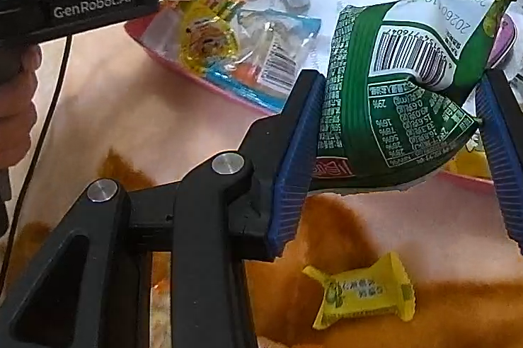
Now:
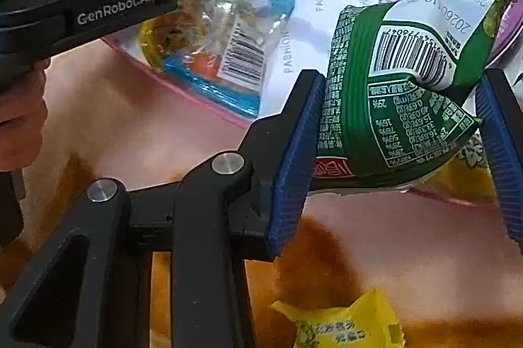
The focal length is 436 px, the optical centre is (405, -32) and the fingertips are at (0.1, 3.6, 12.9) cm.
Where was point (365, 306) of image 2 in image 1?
[382, 267]
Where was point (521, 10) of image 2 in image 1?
[512, 28]
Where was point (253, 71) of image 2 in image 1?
[286, 79]
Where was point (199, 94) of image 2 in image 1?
[239, 97]
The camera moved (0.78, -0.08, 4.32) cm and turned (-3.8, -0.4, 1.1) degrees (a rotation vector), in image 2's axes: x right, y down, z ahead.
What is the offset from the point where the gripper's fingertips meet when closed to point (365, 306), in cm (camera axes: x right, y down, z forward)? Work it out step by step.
Match in image 1: (382, 267)
Lens distortion: too large to triangulate
Depth by eye ~ 11.3 cm
Right of the camera ~ -1.3 cm
Down from the camera ~ 11.3 cm
From the fingertips = (right, down, depth) - fingertips = (-1.3, 11.3, 11.3) - (0.1, 3.6, 12.9) = (-1.4, 7.7, -1.6) cm
Between the fingers? no
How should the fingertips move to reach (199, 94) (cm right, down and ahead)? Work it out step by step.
Match in image 1: (239, 97)
Lens distortion: too large to triangulate
Depth by eye ~ 17.3 cm
Right of the camera ~ -9.2 cm
Down from the camera ~ 5.6 cm
From the fingertips = (right, down, depth) - fingertips = (-9.2, 5.6, 17.3) - (0.1, 3.6, 12.9) = (-9.3, 2.0, 4.4) cm
Between the fingers? no
